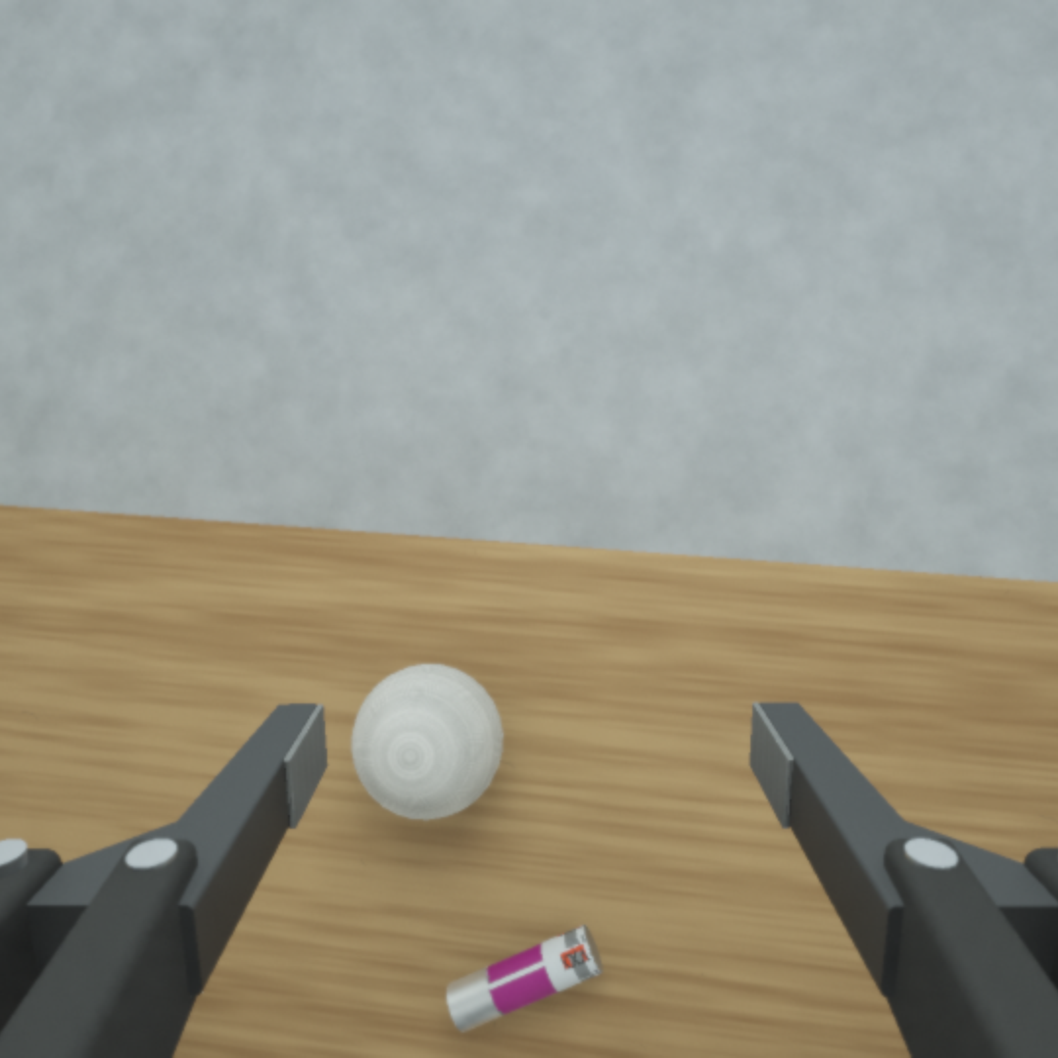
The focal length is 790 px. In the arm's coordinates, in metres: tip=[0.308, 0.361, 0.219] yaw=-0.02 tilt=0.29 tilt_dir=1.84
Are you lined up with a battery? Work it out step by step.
Battery: pixel (524, 978)
Spot straight below the gripper: (583, 627)
Error right in the image ≈ -0.027 m
Error up in the image ≈ -0.156 m
Image right, in the arm's axes = (cos(yaw), sin(yaw)) = (cos(-0.02), sin(-0.02)) = (1.000, -0.020)
Image up, in the arm's axes = (-sin(yaw), cos(yaw)) = (0.020, 1.000)
Move = error right * image right + error up * image up = -0.027 * (1.000, -0.020) + (-0.156) * (0.020, 1.000) = (-0.030, -0.155) m
Goal = tip + move = (0.308, 0.361) + (-0.030, -0.155) = (0.278, 0.206) m
Length of the move = sqrt((-0.030)^2 + (-0.155)^2) = 0.158 m
Lined up (within 0.02 m)? 0.158 >= 0.02, so no
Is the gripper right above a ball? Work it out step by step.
Ball: pixel (428, 741)
Spot straight below the gripper: (583, 627)
Error right in the image ≈ -0.061 m
Error up in the image ≈ -0.042 m
Image right, in the arm's axes = (cos(yaw), sin(yaw)) = (cos(-0.02), sin(-0.02)) = (1.000, -0.020)
Image up, in the arm's axes = (-sin(yaw), cos(yaw)) = (0.020, 1.000)
Move = error right * image right + error up * image up = -0.061 * (1.000, -0.020) + (-0.042) * (0.020, 1.000) = (-0.062, -0.041) m
Goal = tip + move = (0.308, 0.361) + (-0.062, -0.041) = (0.246, 0.320) m
Length of the move = sqrt((-0.062)^2 + (-0.041)^2) = 0.074 m
Lined up (within 0.02 m)? 0.074 >= 0.02, so no
